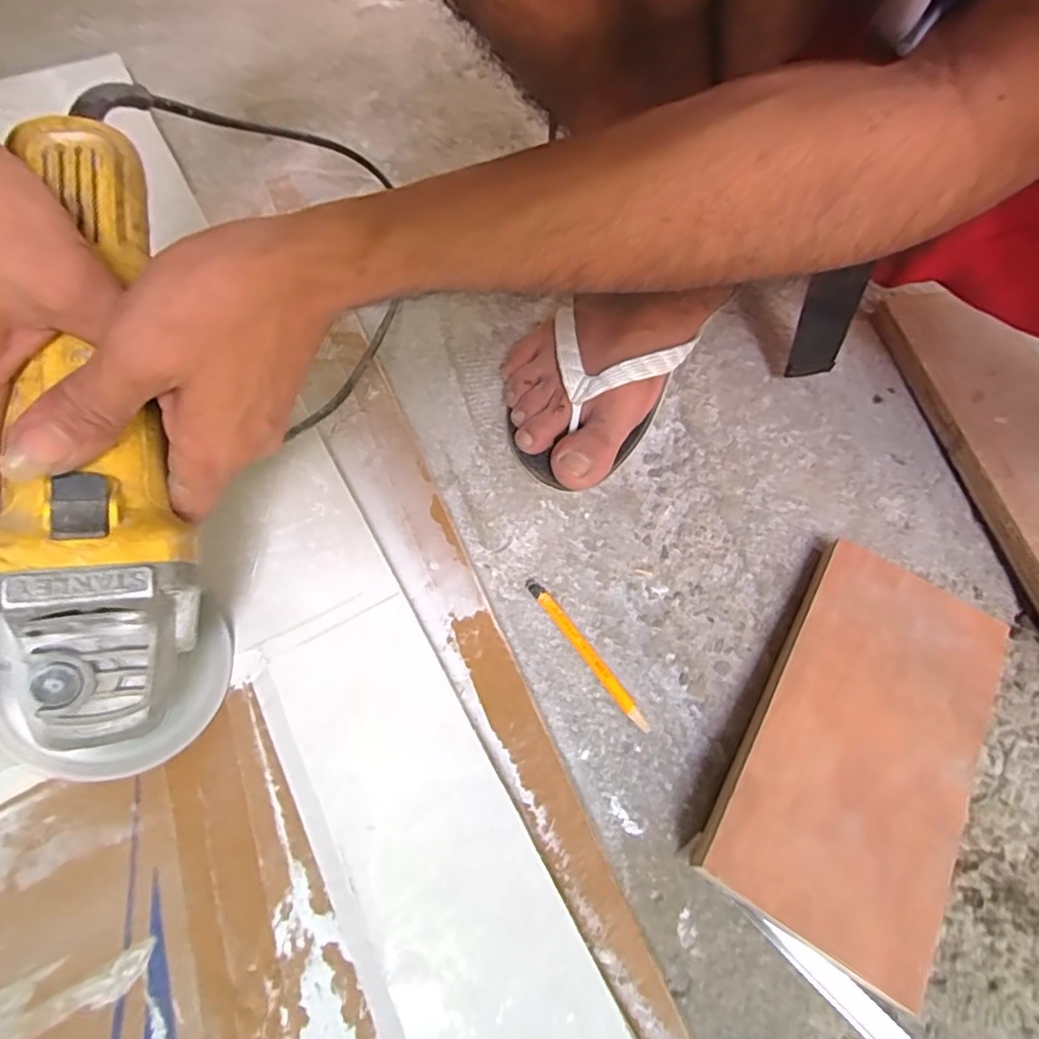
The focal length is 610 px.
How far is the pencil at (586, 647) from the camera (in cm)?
34.9
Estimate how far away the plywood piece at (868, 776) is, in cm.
31.5
